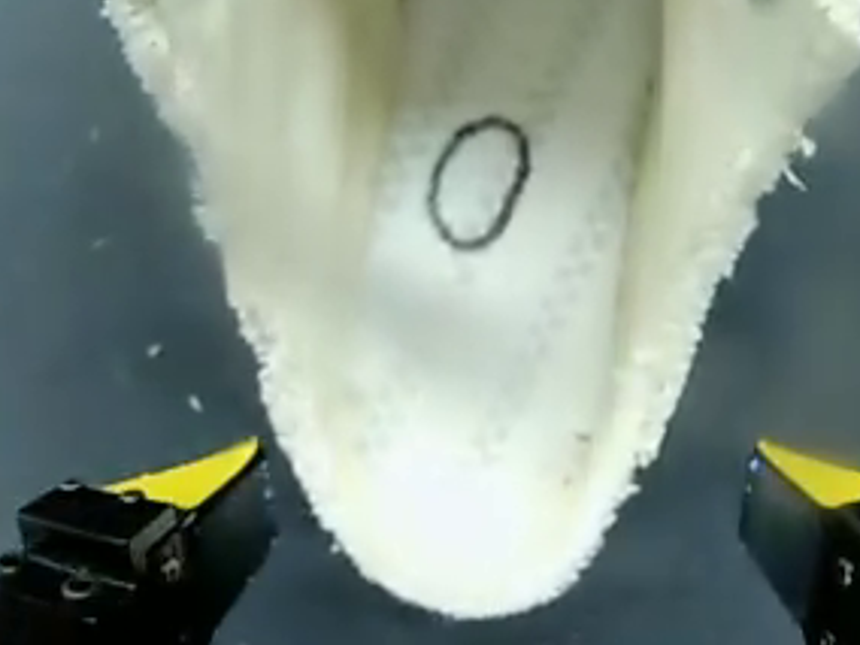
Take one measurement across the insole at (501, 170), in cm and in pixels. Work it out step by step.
Actual size ≈ 5.9 cm
Edges: (386, 160), (630, 183)
Apparent size = √((630 − 386)² + (183 − 160)²) = 245 px
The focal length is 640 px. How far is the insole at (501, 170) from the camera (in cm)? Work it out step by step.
Depth = focal length × actual size ÷ apparent size = 640 × 5.9 ÷ 245 = 15.4 cm
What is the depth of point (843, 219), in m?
0.164
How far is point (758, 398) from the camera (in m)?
0.162
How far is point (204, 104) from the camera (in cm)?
7.8
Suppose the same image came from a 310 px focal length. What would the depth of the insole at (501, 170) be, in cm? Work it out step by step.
Depth = focal length × actual size ÷ apparent size = 310 × 5.9 ÷ 245 = 7.5 cm
